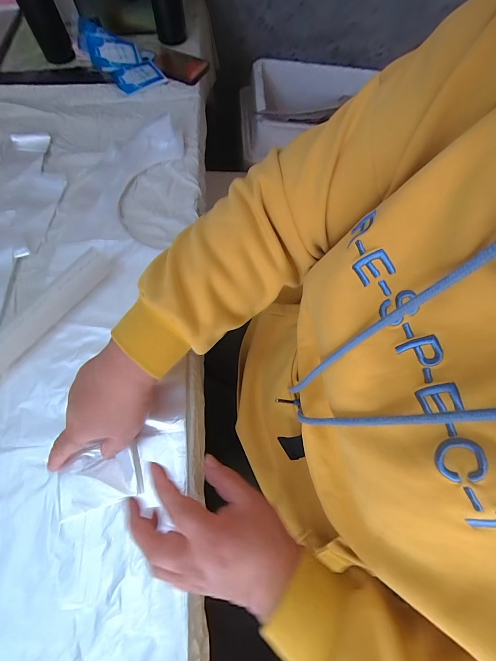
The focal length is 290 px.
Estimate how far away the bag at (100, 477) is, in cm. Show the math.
Edges: (58, 491), (140, 463)
Actual size ≈ 9.5 cm
Size in the image = √((140 - 58)² + (491 - 463)²) = 87 px
Depth = focal length × actual size / size in the image = 290 × 9.5 / 87 = 31.7 cm
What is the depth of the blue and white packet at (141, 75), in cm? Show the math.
Edges: (116, 84), (159, 69)
Actual size ≈ 9.0 cm
Size in the image = √((159 - 116)² + (84 - 69)²) = 46 px
Depth = focal length × actual size / size in the image = 290 × 9.0 / 46 = 56.7 cm
